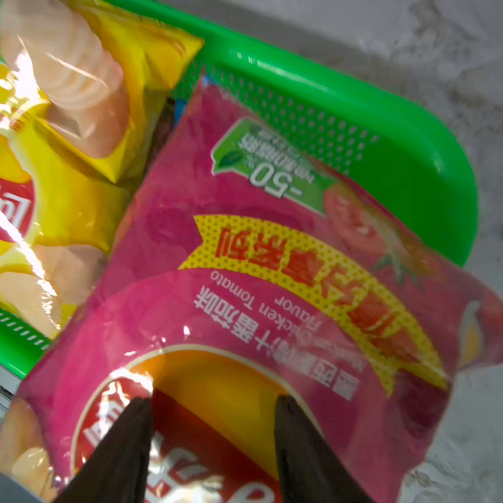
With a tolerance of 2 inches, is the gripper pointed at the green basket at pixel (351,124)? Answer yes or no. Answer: no
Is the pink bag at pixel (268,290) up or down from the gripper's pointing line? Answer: up
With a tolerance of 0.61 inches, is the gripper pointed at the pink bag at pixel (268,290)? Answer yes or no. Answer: no
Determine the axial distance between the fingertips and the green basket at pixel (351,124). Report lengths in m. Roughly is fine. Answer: ~0.13 meters
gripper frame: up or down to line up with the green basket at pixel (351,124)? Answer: up
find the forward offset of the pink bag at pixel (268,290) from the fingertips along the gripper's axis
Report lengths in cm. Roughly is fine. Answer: ~2 centimeters
